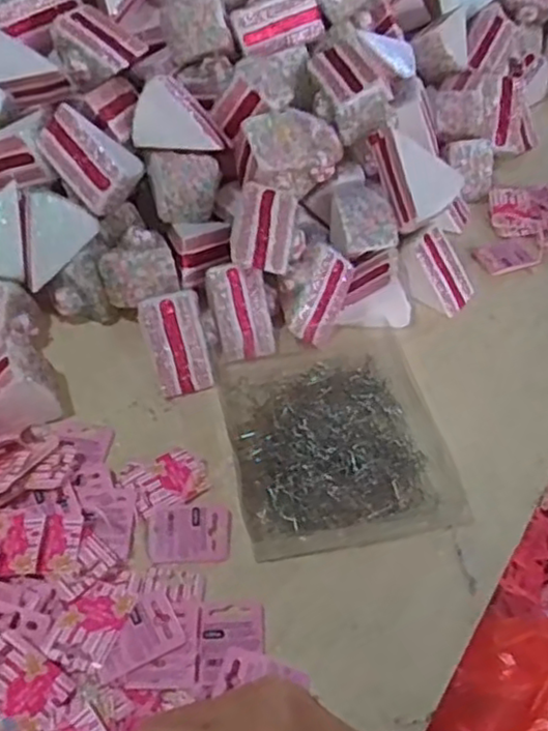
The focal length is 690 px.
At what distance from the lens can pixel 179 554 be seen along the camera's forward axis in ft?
1.765

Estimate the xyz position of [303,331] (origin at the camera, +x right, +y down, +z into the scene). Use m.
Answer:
(0.029, -0.033, 0.690)

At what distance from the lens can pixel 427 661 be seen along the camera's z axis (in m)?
0.495

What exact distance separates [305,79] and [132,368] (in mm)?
370

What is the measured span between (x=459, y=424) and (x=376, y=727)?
278mm

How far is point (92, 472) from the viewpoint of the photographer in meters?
0.580

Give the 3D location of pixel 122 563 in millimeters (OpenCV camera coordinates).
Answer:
(-117, 154, 531)

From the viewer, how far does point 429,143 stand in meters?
0.865

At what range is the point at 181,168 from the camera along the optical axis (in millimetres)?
686

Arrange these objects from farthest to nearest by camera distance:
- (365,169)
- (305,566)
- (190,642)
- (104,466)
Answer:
(365,169) → (104,466) → (305,566) → (190,642)

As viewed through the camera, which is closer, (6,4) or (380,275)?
(380,275)

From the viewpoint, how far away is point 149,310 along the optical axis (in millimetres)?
652

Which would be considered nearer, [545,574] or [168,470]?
[168,470]

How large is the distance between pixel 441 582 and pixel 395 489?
8.9cm

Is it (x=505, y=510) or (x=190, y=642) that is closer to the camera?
(x=190, y=642)

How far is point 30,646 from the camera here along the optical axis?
0.464 m

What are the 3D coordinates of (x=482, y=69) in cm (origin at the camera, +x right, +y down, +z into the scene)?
(29.6, -41.8, 100.3)

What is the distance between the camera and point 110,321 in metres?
0.712

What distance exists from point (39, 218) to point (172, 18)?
29.0cm

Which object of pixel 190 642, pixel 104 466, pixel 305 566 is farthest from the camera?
pixel 104 466

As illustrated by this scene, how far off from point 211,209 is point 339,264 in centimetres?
14.8

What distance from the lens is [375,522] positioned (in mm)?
568

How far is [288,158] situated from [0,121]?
30.2cm
